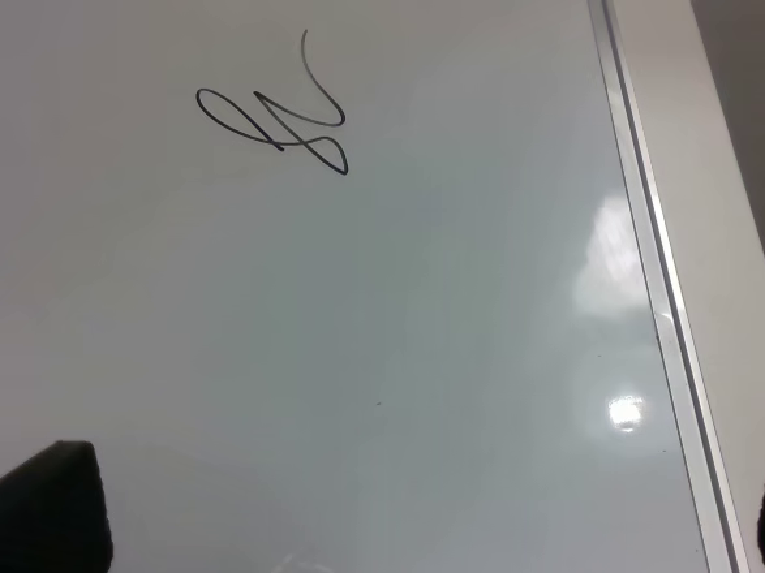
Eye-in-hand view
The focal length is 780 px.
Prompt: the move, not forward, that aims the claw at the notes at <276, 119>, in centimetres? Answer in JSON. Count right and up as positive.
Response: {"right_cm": -8.9, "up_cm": 0.1}

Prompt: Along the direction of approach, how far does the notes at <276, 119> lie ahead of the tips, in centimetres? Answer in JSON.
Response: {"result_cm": 40.4}

